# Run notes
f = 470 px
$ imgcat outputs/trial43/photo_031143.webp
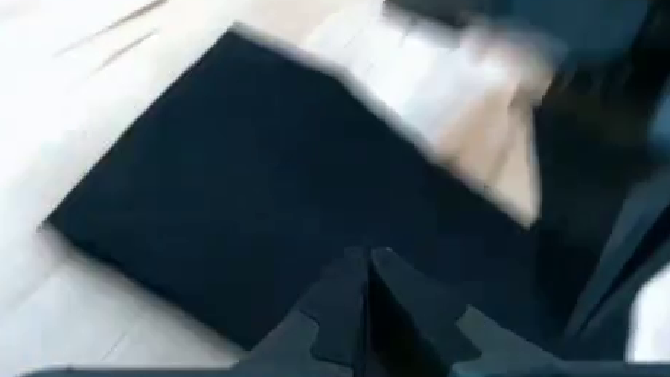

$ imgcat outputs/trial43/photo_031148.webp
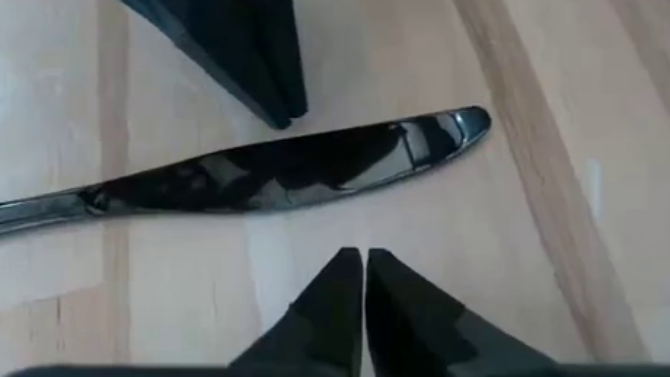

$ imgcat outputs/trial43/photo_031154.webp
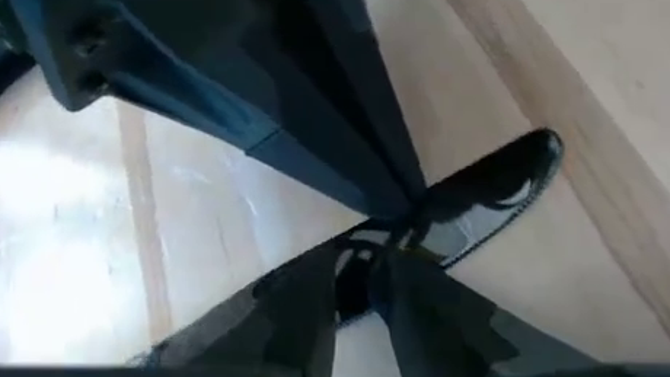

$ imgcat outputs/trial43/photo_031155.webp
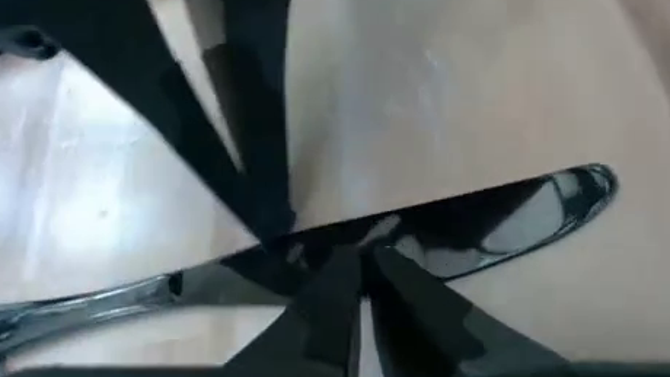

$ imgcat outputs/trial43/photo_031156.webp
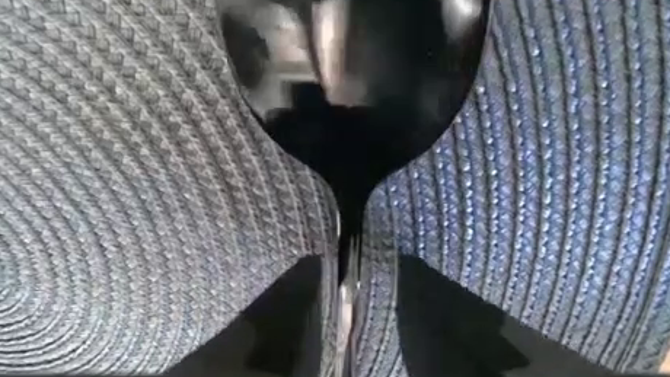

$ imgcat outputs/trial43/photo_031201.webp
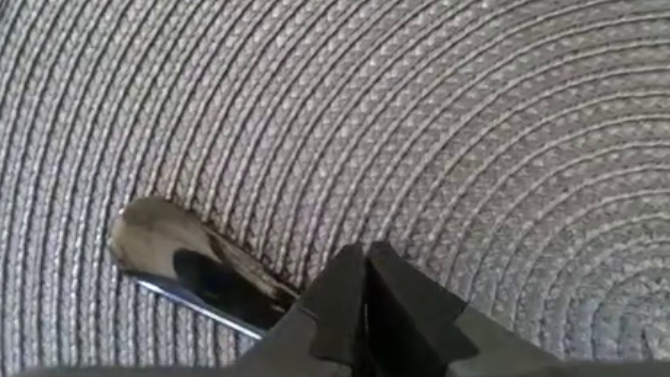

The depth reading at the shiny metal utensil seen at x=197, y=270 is 0.104 m.
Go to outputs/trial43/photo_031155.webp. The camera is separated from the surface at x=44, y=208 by 0.196 m.
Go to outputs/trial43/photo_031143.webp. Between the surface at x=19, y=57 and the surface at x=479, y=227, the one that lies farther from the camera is the surface at x=479, y=227.
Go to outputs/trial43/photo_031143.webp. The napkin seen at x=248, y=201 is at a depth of 0.182 m.
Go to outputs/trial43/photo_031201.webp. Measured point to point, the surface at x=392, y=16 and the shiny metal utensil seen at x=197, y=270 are 0.073 m apart.
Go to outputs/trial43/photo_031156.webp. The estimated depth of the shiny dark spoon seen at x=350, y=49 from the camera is 0.084 m.
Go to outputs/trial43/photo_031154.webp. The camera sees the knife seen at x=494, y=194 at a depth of 0.093 m.
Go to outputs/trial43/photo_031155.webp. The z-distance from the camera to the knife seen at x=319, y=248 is 0.127 m.
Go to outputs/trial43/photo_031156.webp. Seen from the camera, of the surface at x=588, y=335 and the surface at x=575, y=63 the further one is the surface at x=588, y=335.
